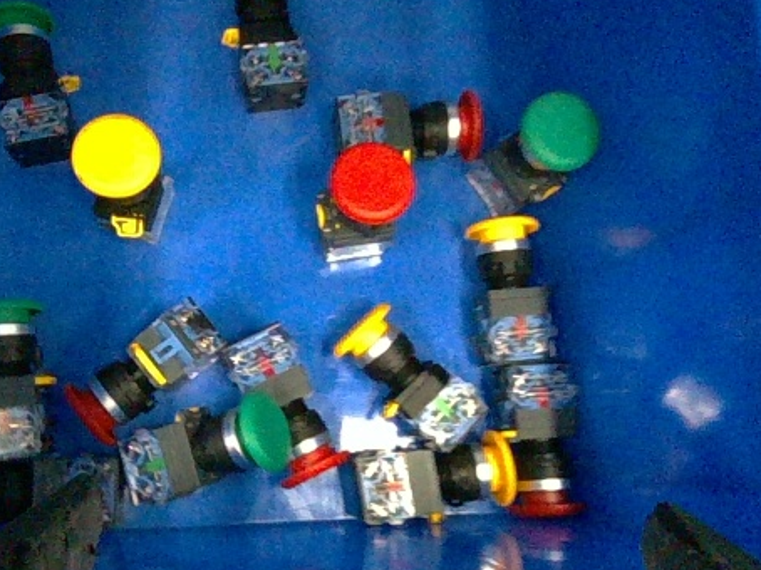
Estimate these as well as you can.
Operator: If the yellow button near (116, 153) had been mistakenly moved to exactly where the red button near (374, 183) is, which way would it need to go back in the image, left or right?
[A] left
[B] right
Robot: [A]
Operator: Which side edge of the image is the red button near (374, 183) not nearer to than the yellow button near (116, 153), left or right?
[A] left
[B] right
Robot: [A]
